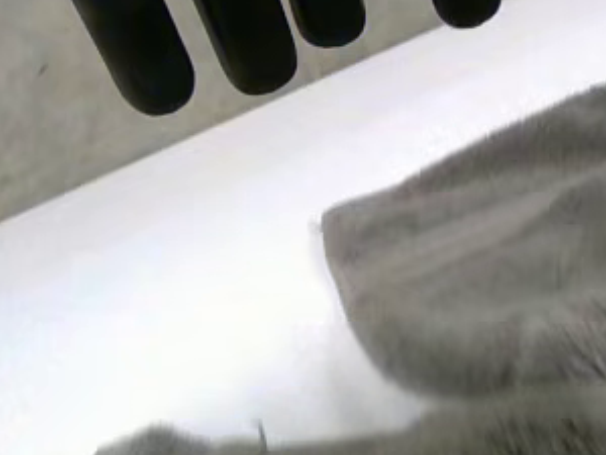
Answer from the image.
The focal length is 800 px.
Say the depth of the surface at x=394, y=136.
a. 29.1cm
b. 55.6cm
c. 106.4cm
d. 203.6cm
b. 55.6cm
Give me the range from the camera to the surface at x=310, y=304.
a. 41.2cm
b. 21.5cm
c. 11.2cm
a. 41.2cm
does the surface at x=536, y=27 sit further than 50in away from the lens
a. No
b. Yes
a. No
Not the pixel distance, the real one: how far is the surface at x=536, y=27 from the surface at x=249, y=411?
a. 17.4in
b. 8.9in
a. 17.4in
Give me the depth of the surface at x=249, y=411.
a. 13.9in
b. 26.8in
a. 13.9in
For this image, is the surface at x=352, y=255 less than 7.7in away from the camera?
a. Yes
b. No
b. No
